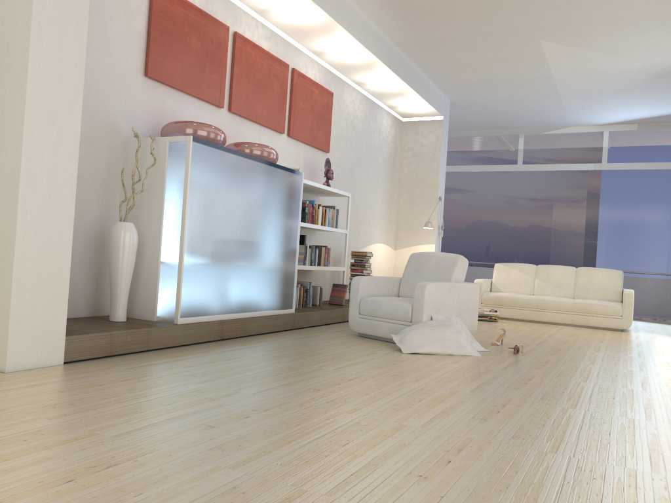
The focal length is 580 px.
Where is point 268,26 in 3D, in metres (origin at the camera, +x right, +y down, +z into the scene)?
(-0.72, -2.44, 6.29)

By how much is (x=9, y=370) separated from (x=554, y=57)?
23.9 ft

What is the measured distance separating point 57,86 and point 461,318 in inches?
148

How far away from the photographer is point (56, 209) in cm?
328

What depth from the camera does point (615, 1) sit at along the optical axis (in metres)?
6.03

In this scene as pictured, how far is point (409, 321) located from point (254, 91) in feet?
9.48

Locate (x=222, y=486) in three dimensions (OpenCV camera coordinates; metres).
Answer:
(-0.34, 0.71, 1.76)

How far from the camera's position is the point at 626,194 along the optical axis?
1075cm

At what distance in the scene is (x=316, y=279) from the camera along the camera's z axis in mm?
7534

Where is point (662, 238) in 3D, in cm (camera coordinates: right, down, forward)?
(589, -23, 1045)

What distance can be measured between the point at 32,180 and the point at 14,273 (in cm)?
51

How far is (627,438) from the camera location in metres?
2.59

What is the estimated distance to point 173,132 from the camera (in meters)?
4.58

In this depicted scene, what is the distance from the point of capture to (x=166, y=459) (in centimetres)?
196

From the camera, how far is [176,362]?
3.66 meters

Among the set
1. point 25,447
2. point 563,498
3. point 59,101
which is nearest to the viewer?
point 563,498

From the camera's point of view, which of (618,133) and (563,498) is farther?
(618,133)

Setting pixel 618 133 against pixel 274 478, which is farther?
pixel 618 133

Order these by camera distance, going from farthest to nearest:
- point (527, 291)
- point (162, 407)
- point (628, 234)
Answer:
point (628, 234), point (527, 291), point (162, 407)

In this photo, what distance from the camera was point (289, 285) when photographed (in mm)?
5649

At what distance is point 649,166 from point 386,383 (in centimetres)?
926

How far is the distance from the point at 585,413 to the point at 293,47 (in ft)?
17.2
